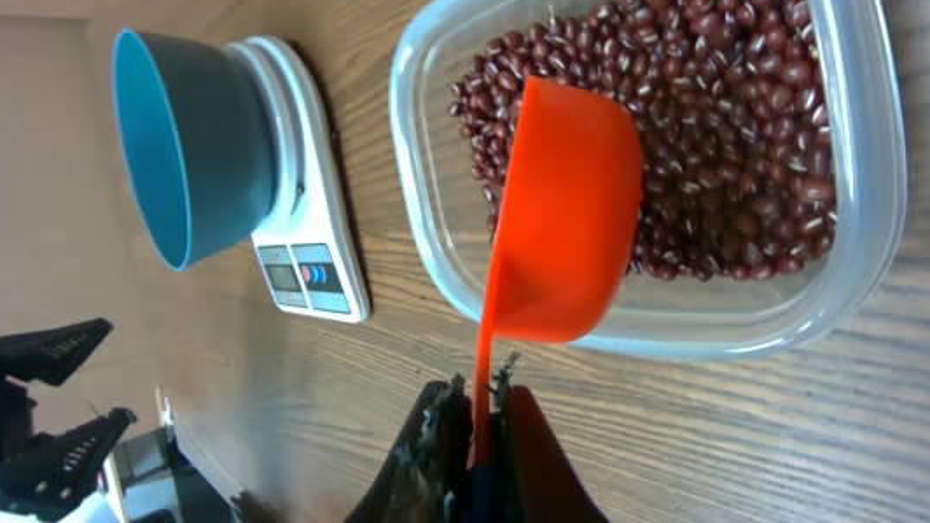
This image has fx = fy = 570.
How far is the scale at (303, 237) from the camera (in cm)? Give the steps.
Actual size ≈ 21.6 cm
Edges: (256, 36), (321, 317)
Size in the image = sqrt((321 - 256)^2 + (317 - 36)^2) = 288 px
Depth = focal length * actual size / size in the image = 570 * 21.6 / 288 = 42.8 cm
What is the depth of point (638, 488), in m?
0.26
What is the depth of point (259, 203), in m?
0.39
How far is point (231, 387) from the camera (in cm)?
73.0
